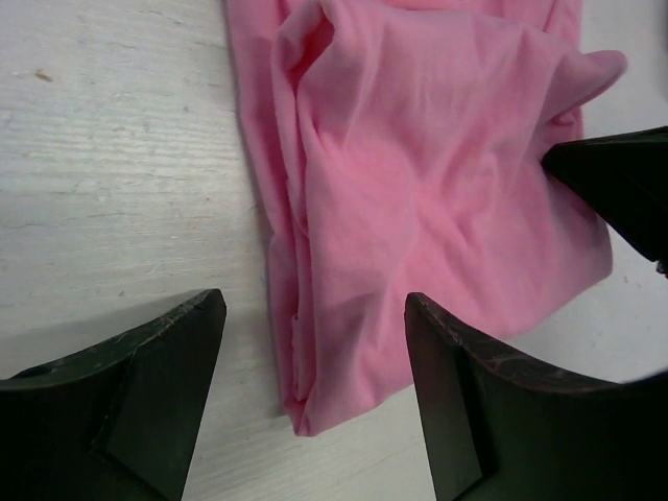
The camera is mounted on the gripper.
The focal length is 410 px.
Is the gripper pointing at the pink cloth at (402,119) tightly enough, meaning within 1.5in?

No

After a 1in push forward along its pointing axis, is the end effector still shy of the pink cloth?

Yes

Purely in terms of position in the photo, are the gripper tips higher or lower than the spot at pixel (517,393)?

Higher

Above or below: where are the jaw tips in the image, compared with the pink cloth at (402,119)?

Below

